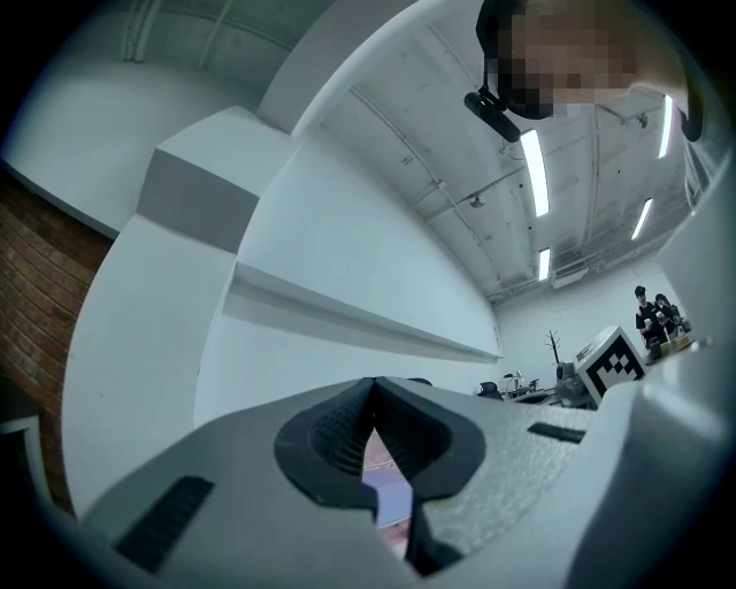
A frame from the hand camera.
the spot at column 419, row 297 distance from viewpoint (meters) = 1.37
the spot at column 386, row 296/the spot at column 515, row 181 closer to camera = spot at column 386, row 296
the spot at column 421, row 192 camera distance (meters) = 1.91
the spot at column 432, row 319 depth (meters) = 1.41
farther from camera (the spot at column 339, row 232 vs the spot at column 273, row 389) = spot at column 339, row 232
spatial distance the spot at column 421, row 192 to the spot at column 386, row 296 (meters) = 1.60
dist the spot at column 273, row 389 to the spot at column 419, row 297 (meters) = 1.16
